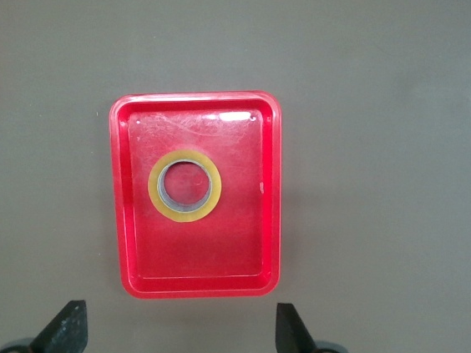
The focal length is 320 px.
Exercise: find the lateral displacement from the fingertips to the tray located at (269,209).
Right 0.119 m.

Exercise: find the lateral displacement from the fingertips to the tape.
Left 0.022 m.

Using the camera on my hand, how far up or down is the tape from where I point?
Up 0.031 m.

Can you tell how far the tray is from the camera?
Roughly 0.533 m.

